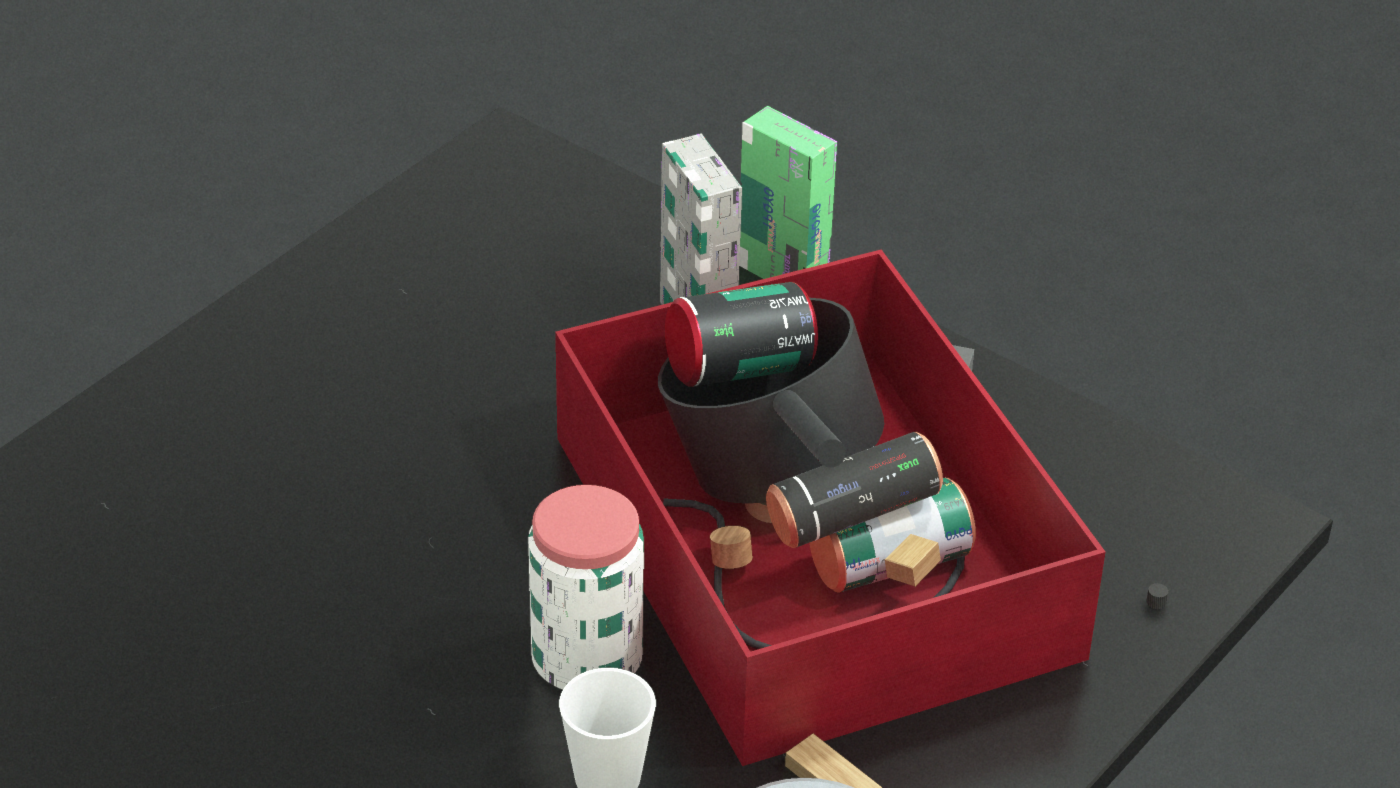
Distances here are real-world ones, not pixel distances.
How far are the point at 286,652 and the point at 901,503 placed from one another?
50.1 cm

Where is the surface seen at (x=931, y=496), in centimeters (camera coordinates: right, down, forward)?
(18.7, 8.3, 233.6)

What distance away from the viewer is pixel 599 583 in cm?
217.9

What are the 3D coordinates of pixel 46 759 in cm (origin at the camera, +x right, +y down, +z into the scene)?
(-49.7, 27.8, 220.4)

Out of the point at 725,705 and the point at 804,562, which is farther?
the point at 804,562

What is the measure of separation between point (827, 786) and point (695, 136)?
2.111 ft

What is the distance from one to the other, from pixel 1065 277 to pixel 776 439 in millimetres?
1856

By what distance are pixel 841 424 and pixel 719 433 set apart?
0.100m

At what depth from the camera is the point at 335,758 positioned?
2.210 meters

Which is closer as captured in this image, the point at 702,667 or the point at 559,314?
the point at 702,667

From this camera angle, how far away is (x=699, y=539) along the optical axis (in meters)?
2.392

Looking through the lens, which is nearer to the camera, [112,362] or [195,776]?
[195,776]

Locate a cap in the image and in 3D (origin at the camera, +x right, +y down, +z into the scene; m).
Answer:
[1157,596], at (0.369, 0.163, 2.338)

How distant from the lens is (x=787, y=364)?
240.0 cm

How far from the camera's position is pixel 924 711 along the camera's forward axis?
7.406ft

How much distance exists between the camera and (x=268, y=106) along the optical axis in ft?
14.409

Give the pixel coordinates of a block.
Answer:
[912, 560]

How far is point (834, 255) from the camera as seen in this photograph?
414.6cm

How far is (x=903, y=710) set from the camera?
88.50 inches
